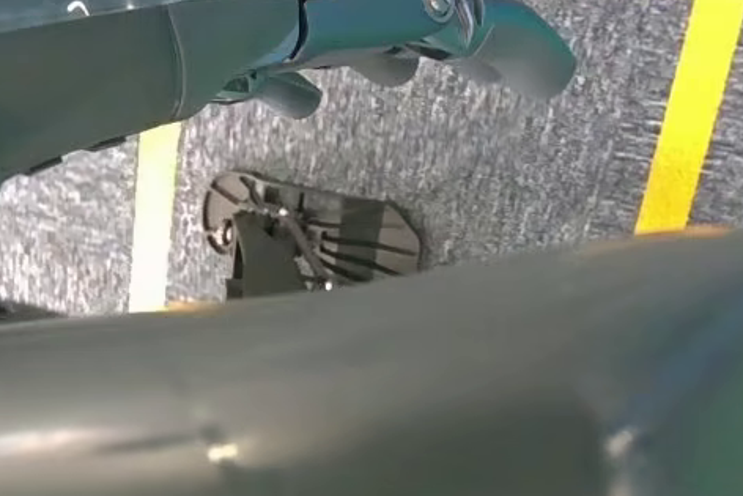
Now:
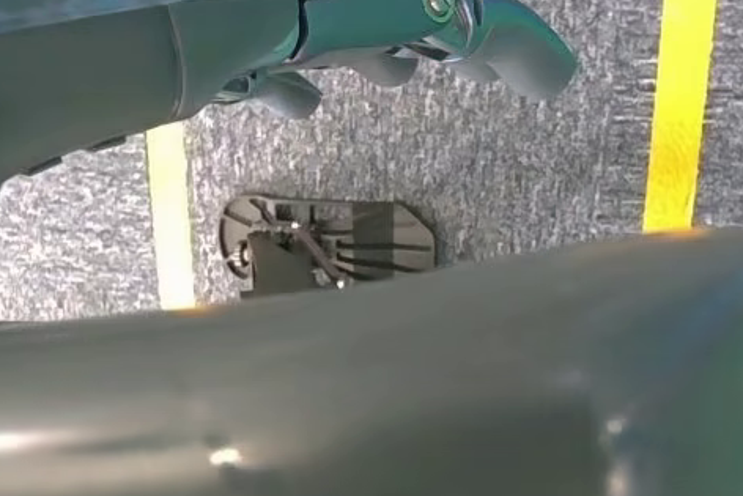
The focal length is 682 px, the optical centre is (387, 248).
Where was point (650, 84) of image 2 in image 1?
[656, 126]
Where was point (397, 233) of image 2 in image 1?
[383, 234]
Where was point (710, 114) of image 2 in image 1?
[709, 165]
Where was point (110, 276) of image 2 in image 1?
[84, 230]
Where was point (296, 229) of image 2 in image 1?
[283, 215]
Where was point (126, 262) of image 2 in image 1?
[103, 218]
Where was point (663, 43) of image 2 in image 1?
[675, 88]
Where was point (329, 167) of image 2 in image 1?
[326, 156]
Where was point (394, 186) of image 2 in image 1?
[388, 186]
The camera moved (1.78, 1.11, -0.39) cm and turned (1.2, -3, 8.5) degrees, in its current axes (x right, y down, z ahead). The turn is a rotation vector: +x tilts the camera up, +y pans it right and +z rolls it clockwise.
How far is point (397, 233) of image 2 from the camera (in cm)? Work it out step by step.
Same point in image 1: (383, 234)
Lens distortion: small
Corrected for the turn = (383, 234) rotated by (-1.2, 3, -8.5) degrees = (418, 246)
Parallax in x = 418 - 397 = 21 px
Pixels from centre = 418 - 387 = 31 px
Depth = (focal length · move right - pixels from centre · move ahead) / parallax = (682 · 1.78 - 31 · (-0.39)) / 21 = (1213.96 - (-12.09)) / 21 = 1226.05 / 21 = 58.4 cm
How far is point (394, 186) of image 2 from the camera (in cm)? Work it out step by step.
Same point in image 1: (388, 186)
Lens distortion: small
Corrected for the turn = (388, 186) rotated by (-1.2, 3, -8.5) degrees = (415, 198)
Parallax in x = 415 - 394 = 21 px
Pixels from centre = 415 - 387 = 28 px
Depth = (focal length · move right - pixels from centre · move ahead) / parallax = (682 · 1.78 - 28 · (-0.39)) / 21 = (1213.96 - (-10.92)) / 21 = 1224.88 / 21 = 58.3 cm
